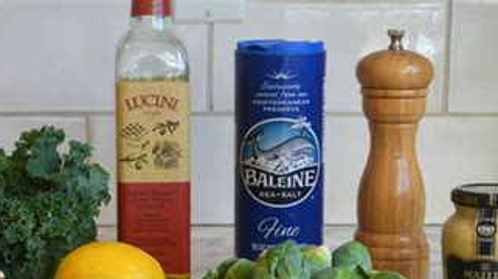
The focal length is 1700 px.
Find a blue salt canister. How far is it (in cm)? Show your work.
Position in the image: (278, 144)
Opposite edges: (273, 245), (281, 41)
Size in the image = √((281 - 273)² + (245 - 41)²) = 204 px
True size ≈ 15.5 cm
Distance = focal length × true size / size in the image = 1700 × 15.5 / 204 = 129.2 cm
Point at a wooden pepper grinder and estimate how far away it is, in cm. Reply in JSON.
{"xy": [393, 160], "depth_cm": 132.6}
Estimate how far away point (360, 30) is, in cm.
152.5
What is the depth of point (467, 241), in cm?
121.3
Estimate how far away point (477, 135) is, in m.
1.547
